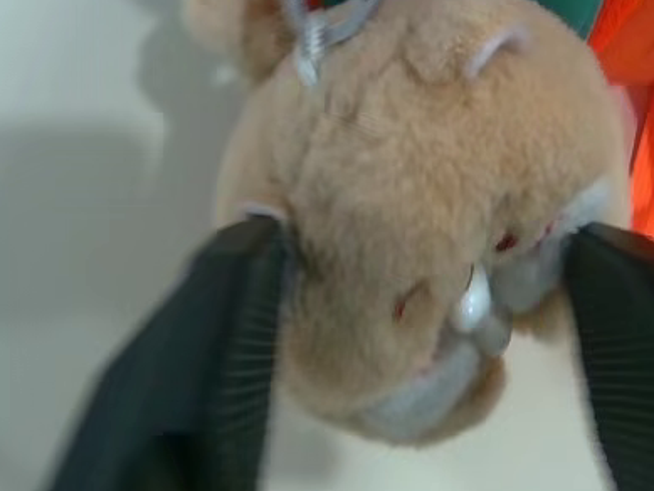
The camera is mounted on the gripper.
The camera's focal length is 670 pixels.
real distance point (394, 189) to point (498, 64) ... 23 millimetres
estimated depth of point (427, 404) ... 107 millimetres
estimated depth of the small beige plush toy near (422, 229) ... 90 millimetres
